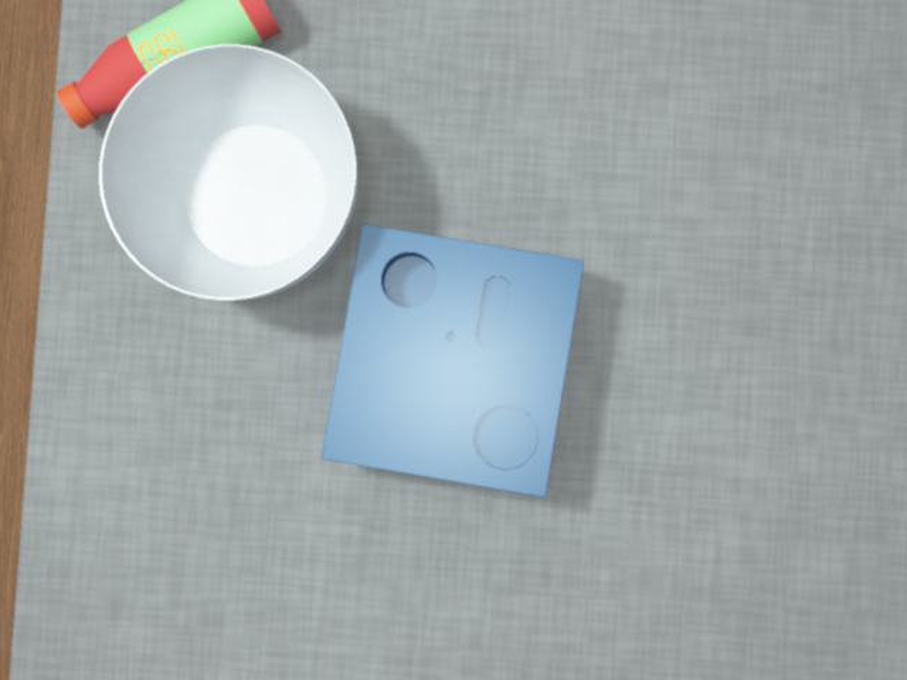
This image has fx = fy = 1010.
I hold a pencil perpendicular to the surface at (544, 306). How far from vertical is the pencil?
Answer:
About 0°
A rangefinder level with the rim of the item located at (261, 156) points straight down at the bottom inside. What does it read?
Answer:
About 80 millimetres
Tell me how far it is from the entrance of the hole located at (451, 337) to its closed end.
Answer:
About 4 millimetres
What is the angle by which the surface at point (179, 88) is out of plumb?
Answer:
About 16°
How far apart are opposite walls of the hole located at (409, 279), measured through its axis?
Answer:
About 37 millimetres
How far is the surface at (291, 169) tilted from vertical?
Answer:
About 90°
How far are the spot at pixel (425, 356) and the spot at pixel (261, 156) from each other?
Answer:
About 193 millimetres
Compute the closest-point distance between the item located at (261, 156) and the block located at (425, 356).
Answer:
About 9 millimetres
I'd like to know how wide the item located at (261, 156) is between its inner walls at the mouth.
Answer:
About 161 millimetres
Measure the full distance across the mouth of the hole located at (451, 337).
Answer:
About 7 millimetres
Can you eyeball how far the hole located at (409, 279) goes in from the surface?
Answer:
About 23 millimetres
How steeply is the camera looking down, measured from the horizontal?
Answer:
About 87°
